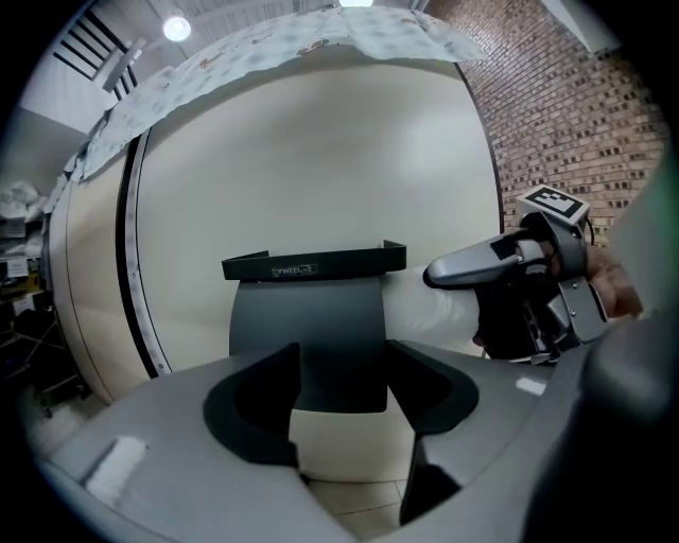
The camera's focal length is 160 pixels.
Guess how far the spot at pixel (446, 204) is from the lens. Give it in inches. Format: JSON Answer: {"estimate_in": 8.2}
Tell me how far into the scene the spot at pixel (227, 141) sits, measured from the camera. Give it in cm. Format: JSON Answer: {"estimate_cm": 21.5}
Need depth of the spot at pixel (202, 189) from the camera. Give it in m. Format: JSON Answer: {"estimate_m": 0.232}
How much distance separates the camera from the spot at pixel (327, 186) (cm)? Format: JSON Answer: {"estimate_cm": 21.7}
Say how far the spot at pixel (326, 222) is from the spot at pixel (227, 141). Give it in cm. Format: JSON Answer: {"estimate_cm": 25.7}
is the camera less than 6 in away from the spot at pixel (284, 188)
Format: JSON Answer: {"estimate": false}
